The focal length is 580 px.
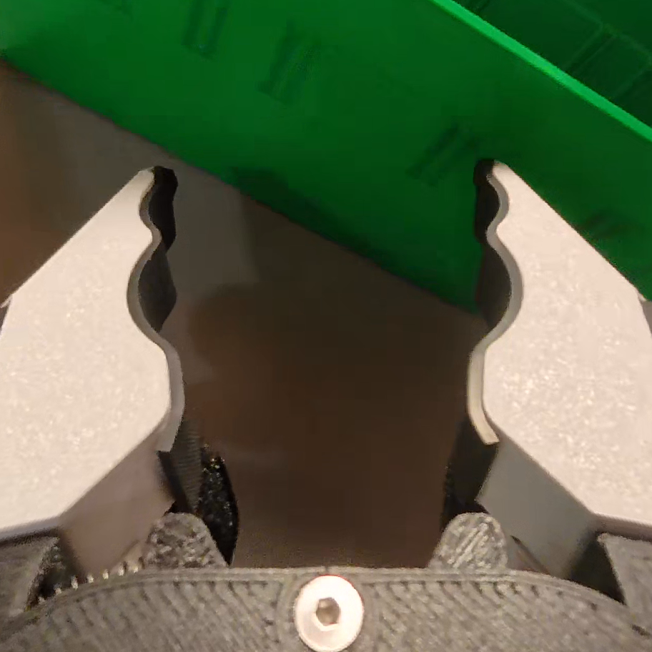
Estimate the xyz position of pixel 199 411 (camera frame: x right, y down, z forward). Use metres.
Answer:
(-0.035, 0.020, 0.164)

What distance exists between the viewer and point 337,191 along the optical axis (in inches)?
6.81

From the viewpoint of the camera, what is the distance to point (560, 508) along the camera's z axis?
0.068 metres

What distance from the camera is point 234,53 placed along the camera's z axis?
0.136m

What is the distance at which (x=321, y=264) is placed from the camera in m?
0.197

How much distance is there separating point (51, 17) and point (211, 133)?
5.3 centimetres

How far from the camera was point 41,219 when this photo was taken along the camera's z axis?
0.162m

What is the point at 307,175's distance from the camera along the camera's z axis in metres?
0.171

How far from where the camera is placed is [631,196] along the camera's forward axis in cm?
13.4

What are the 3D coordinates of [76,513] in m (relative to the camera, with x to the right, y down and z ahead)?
(-0.027, 0.019, 0.067)

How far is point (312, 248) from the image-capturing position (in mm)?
198

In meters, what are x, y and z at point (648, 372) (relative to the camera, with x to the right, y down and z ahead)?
(0.043, 0.005, 0.080)

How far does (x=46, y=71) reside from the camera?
0.166m
